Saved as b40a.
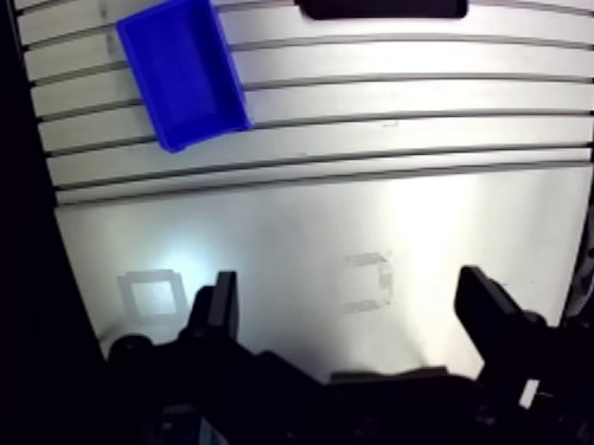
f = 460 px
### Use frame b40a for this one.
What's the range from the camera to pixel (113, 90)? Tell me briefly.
Somewhere near 0.516 m.

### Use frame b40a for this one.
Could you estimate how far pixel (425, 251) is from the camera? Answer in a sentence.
I'd say 0.631 m.

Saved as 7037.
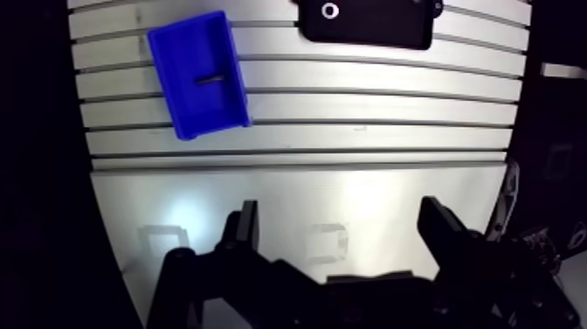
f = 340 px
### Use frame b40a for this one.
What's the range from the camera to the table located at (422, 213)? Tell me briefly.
Looks like 0.605 m.

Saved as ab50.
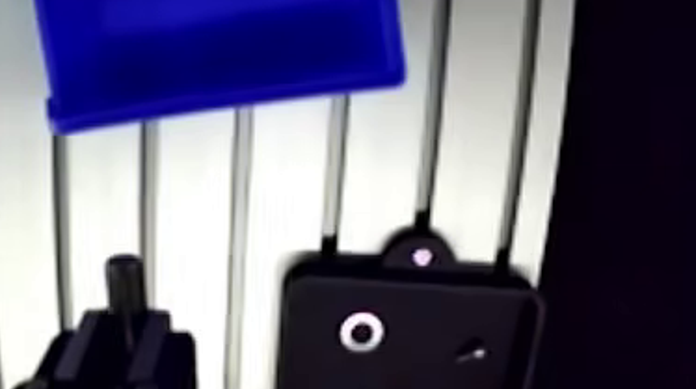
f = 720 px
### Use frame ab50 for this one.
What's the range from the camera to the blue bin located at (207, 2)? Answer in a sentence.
Its depth is about 0.350 m.

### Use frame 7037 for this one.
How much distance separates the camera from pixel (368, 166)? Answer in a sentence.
It's 0.556 m away.

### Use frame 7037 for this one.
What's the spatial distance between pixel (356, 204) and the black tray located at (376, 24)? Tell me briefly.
Around 0.306 m.

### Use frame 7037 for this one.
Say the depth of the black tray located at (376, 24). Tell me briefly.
Depth: 0.450 m.

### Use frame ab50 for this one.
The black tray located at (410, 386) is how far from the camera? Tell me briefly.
Roughly 0.410 m.

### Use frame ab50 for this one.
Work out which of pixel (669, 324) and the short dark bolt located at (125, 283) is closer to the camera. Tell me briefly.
Going with the short dark bolt located at (125, 283).

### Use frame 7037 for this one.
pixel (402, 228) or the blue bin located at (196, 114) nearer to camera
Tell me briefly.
Closer: the blue bin located at (196, 114)

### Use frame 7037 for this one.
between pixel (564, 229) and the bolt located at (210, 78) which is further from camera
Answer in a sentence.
Pixel (564, 229), it's more distant.

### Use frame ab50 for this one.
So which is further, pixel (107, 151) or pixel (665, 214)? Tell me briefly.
Looks like pixel (665, 214).

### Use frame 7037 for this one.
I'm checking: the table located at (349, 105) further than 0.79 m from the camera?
no

